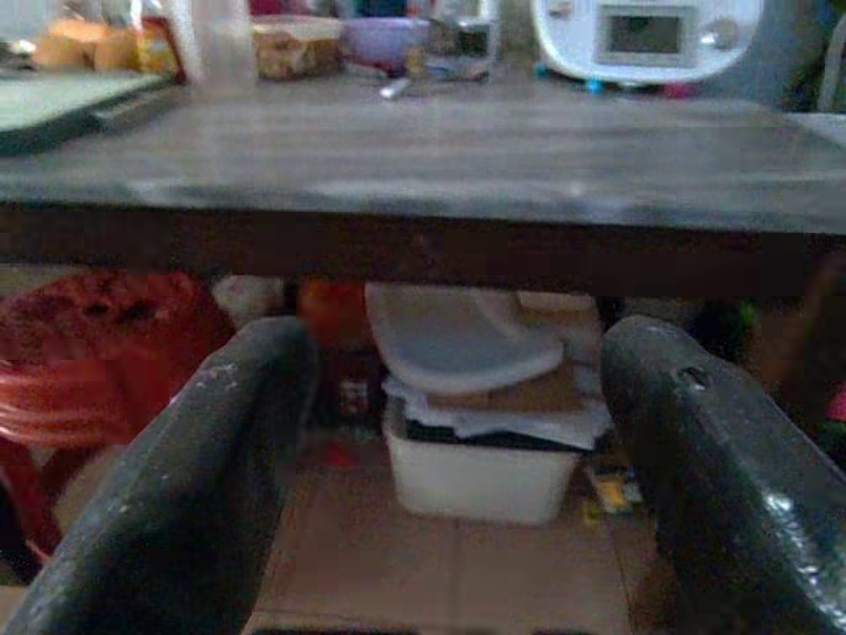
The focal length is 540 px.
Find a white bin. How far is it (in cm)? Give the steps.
Pixel: (463, 482)
Edges: (391, 451), (560, 502)
Span in pixels = √((560 - 391)² + (502 - 451)²) = 177 px
Actual span ≈ 29.4 cm
Depth = focal length × actual span / span in pixels = 540 × 29.4 / 177 = 89.7 cm
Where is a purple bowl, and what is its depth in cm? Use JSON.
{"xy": [374, 40], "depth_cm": 75.2}
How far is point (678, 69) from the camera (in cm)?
65.4
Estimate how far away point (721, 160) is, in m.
0.43
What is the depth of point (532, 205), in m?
0.37
